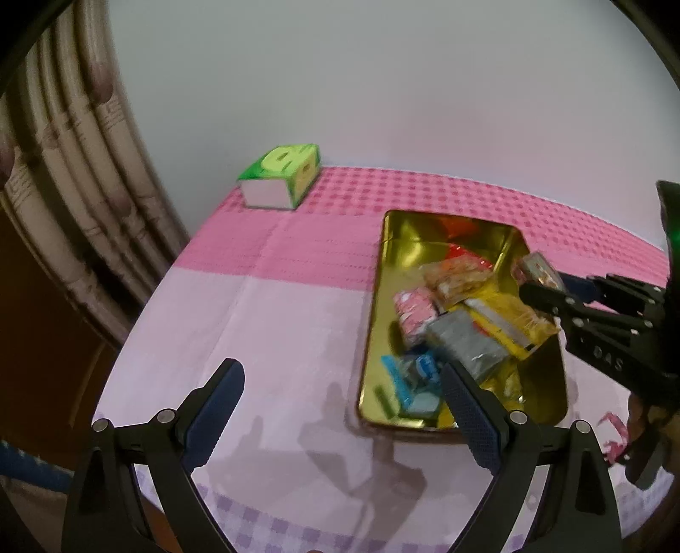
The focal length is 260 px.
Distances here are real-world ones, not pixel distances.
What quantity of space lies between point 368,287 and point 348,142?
308 mm

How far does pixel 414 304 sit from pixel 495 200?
308 mm

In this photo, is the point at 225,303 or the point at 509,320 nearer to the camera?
the point at 509,320

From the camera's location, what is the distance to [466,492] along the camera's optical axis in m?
0.140

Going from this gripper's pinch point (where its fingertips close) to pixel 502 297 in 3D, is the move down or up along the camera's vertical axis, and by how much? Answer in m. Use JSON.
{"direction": "up", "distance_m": 0.027}

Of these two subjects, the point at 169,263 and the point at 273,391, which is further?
the point at 169,263

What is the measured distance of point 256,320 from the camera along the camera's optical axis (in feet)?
0.860

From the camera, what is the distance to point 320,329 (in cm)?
25.1

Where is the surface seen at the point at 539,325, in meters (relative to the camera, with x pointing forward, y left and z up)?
(0.162, -0.156, -0.030)

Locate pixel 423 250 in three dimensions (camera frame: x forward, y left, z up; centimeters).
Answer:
(30.4, -10.0, 4.5)

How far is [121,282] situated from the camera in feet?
1.748

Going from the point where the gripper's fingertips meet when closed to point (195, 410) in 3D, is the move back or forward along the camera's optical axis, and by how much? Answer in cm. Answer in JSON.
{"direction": "back", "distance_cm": 6.3}

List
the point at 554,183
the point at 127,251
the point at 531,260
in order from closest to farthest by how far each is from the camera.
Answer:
the point at 531,260 → the point at 554,183 → the point at 127,251

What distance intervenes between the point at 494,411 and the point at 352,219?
32.0cm

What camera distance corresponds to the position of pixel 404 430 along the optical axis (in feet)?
0.484

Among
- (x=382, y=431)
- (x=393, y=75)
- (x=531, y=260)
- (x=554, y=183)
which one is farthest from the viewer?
(x=554, y=183)

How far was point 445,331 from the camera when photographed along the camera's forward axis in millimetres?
174

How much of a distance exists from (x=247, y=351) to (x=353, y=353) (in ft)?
0.338

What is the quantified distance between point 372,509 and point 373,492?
15 mm

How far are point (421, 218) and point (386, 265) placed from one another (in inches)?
2.76

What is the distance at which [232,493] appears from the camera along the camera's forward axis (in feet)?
0.498

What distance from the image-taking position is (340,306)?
0.873 feet

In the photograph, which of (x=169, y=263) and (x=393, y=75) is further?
(x=169, y=263)

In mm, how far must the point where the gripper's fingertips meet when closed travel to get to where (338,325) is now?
122

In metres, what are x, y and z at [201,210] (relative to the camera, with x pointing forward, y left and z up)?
(0.642, 0.395, 0.218)

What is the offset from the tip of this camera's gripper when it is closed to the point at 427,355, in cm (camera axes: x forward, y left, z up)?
(5.6, -6.6, -1.6)

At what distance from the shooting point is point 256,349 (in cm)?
24.1
